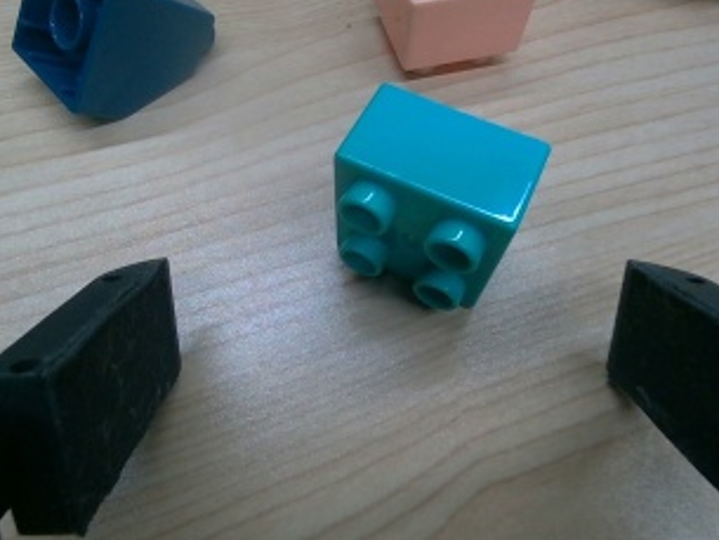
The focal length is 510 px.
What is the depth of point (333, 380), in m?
0.099
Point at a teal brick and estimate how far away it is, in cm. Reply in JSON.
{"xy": [439, 192], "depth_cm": 8.1}
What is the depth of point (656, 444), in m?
0.094
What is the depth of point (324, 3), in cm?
15.1
